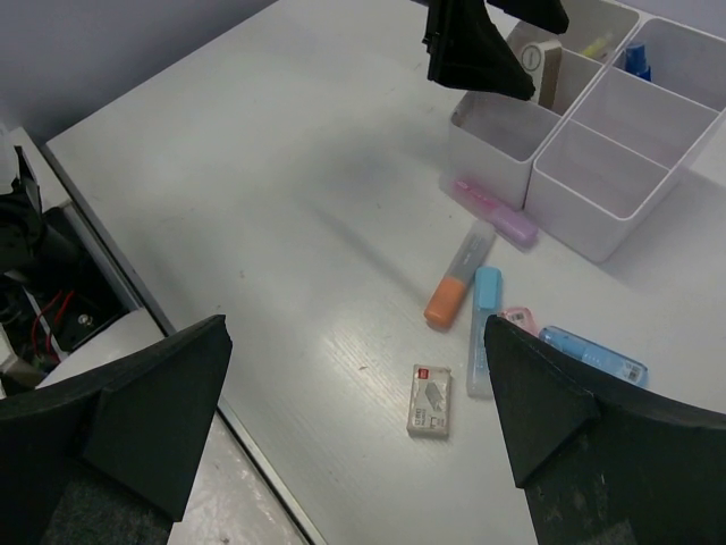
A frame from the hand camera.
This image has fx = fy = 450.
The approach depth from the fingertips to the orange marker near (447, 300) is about fifteen centimetres.
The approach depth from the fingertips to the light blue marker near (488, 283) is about seventeen centimetres.
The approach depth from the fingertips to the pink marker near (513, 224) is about twenty-three centimetres.
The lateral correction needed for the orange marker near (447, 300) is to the right.
